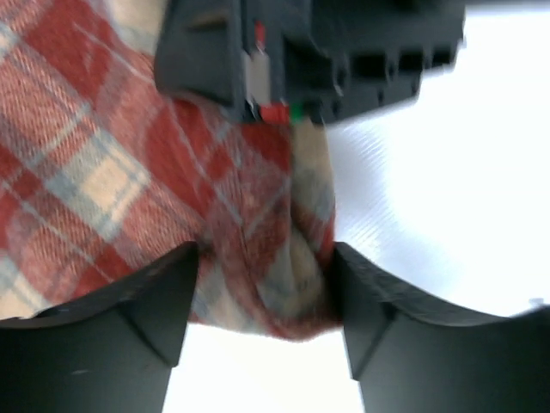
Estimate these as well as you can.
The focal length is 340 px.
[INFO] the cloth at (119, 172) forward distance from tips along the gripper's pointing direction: 3.9 cm.
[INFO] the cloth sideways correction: 7.4 cm to the left.
